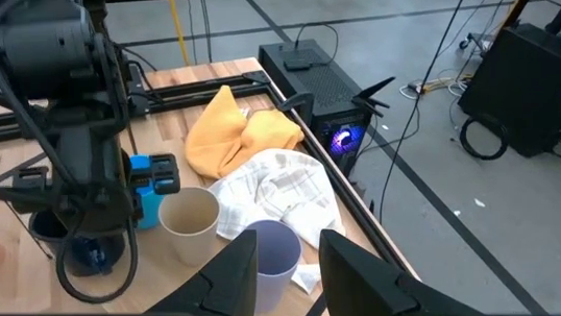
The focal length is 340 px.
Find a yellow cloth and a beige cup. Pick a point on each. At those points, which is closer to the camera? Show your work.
Yellow cloth: at (227, 139), depth ≈ 73.3 cm
Beige cup: at (191, 207), depth ≈ 49.0 cm
Compare the depths: 49.0 < 73.3
Answer: beige cup
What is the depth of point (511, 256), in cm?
164.7
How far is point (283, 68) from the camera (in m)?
1.337
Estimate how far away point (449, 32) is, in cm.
325.0
